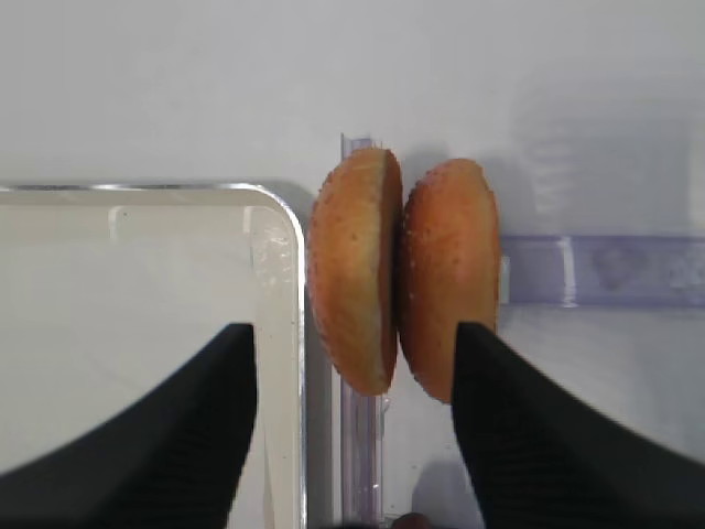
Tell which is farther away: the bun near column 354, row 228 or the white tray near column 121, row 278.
the white tray

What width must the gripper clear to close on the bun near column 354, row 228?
28 mm

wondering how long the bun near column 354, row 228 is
83 mm

